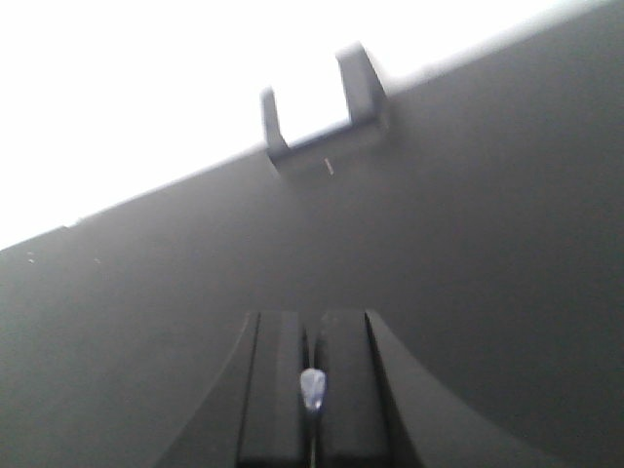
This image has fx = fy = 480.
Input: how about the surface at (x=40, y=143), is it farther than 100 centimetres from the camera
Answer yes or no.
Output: no
